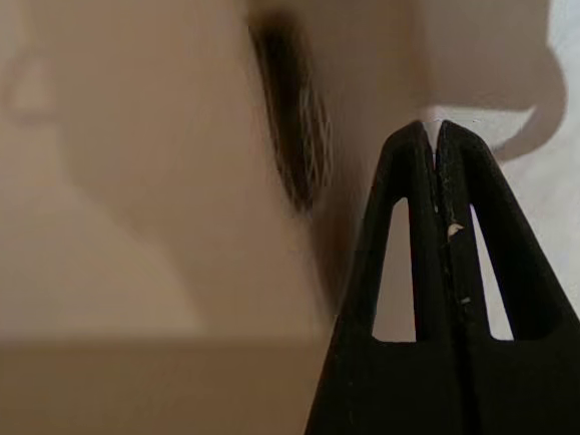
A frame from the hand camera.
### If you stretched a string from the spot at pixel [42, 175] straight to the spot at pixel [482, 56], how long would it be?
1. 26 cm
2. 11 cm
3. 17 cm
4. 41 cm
3

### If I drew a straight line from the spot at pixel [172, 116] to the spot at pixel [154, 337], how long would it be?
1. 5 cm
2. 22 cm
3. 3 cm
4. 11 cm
4

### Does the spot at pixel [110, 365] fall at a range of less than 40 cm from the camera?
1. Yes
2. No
1

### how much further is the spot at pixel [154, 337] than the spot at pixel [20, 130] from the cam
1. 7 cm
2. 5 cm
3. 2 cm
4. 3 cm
2

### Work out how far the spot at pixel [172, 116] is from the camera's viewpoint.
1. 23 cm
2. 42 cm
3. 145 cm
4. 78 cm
1

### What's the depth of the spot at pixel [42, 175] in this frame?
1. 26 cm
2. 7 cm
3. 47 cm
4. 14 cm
1

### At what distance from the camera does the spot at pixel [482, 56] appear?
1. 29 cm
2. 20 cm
2

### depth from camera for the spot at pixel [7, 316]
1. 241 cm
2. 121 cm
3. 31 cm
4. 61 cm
3

